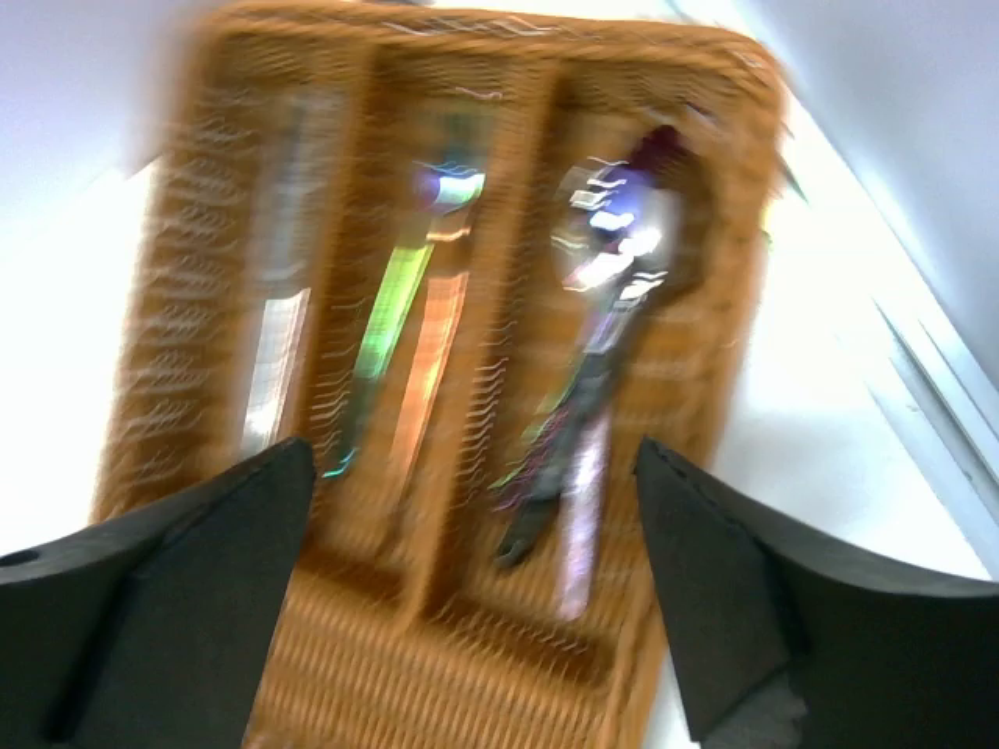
### How far would my fingertips travel in a straight line to get to the purple-silver spoon at <601, 359>? No need to be exact.
Roughly 0.15 m.

